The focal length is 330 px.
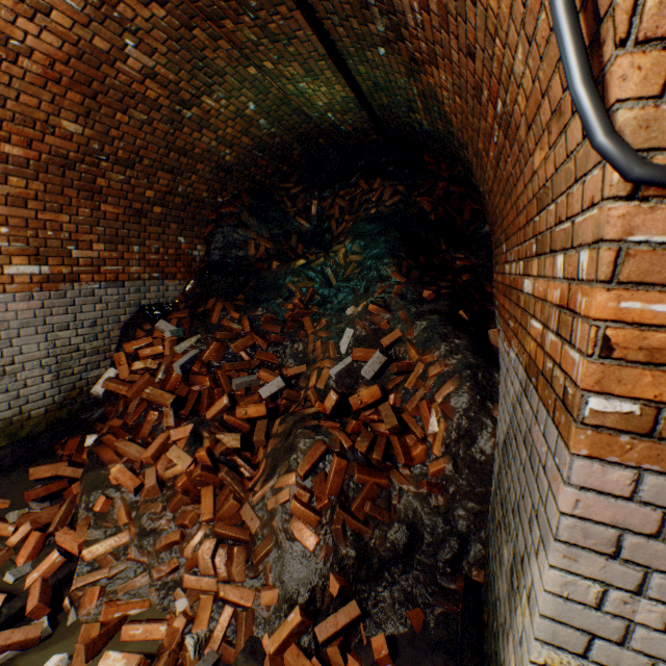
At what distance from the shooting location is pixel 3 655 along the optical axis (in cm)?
225

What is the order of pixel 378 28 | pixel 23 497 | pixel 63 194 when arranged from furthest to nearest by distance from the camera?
pixel 63 194, pixel 23 497, pixel 378 28

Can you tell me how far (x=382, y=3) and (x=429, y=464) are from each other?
11.6 ft

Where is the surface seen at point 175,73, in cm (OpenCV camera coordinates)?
(-164, -269, 346)

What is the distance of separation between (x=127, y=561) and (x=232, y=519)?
3.05 feet

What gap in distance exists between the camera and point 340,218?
18.8ft

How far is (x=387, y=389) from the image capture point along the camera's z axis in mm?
3486

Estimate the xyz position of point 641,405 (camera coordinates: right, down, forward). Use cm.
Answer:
(76, 18, 82)

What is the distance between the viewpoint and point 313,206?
6.01 metres

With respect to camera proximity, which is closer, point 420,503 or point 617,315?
point 617,315

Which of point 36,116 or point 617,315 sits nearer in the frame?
point 617,315

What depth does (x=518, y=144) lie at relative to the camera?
68.6 inches

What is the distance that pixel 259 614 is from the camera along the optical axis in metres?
2.45

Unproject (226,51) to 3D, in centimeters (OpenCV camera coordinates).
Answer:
(-109, -288, 340)

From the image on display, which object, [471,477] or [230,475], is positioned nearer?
[471,477]

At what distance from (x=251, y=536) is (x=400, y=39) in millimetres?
4236

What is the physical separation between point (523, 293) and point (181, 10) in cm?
363

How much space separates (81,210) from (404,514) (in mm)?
4527

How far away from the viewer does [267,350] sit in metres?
4.12

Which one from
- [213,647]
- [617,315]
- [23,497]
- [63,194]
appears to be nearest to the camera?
[617,315]

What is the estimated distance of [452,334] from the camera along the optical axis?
2.99 metres

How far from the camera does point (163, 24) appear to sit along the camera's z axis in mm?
2949

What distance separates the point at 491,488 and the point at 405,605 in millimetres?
1009
